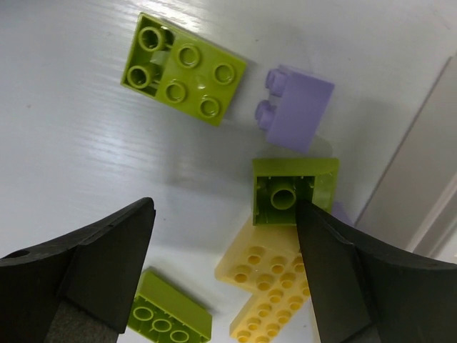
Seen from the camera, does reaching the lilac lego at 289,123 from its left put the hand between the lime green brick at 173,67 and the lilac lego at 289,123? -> Yes.
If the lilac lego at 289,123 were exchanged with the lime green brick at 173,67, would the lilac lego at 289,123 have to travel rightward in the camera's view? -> No.
